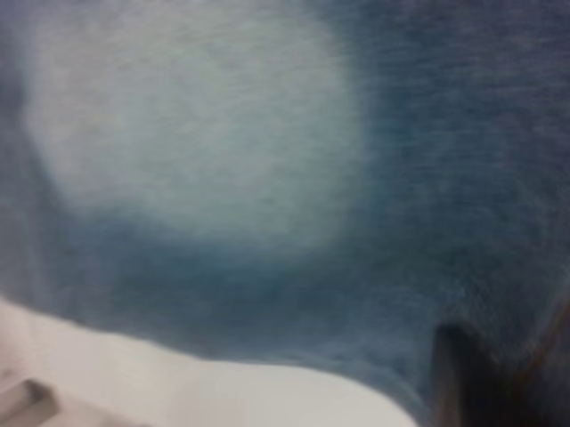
Depth to the spot at (x=194, y=412), please. A rough figure will do.
287 millimeters.
How far does the spot at (x=85, y=395) sit from the spot at (x=89, y=387)? A rough figure will do.
11 millimeters.
Where along the depth axis is the spot at (x=89, y=387), counting from the camera? A rough figure will do.
362 millimeters.
Camera distance of the spot at (x=85, y=395)? A rough figure will do.
369 millimeters.
